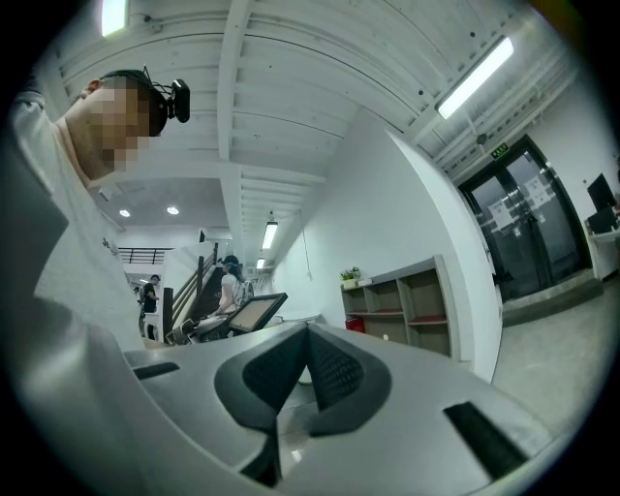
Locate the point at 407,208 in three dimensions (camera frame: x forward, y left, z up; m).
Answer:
(0.841, -0.636, 0.252)

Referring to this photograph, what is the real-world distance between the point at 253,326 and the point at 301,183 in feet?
7.018

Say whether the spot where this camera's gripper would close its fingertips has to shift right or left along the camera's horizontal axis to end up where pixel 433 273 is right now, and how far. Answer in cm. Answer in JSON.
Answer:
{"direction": "right", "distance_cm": 68.7}

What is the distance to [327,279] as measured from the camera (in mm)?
1758

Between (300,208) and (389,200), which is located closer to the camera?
(389,200)

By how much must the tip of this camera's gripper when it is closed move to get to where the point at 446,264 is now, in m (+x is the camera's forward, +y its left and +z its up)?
(0.483, -0.703, -0.038)

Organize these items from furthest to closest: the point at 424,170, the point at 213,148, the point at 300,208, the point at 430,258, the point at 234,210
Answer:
the point at 300,208 → the point at 234,210 → the point at 213,148 → the point at 424,170 → the point at 430,258

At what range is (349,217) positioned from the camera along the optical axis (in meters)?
1.403

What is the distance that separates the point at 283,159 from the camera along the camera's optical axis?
1.595 metres

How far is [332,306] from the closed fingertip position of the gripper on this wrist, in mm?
1691

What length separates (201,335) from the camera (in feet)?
0.865

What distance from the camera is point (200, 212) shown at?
15.381ft

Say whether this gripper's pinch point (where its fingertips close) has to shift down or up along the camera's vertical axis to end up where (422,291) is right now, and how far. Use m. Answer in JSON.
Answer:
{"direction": "down", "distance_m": 0.203}

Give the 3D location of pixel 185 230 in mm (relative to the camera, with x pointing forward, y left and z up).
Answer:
(4998, 5157, 712)

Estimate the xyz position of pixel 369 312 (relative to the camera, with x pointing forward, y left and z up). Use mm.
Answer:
(970, -431, -473)

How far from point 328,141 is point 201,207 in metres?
5.127

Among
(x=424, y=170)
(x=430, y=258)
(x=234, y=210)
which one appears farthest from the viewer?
(x=234, y=210)

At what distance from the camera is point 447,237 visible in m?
0.616

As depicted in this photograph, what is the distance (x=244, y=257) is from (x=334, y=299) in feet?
10.305

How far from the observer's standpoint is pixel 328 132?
1.377 metres

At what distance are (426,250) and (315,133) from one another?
1.554 m

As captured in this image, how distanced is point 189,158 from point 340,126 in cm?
167.7

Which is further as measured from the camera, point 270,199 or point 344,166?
point 270,199

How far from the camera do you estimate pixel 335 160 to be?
1592 millimetres

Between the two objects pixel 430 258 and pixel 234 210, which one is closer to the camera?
pixel 430 258

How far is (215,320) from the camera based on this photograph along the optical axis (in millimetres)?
292

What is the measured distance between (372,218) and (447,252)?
0.619 metres
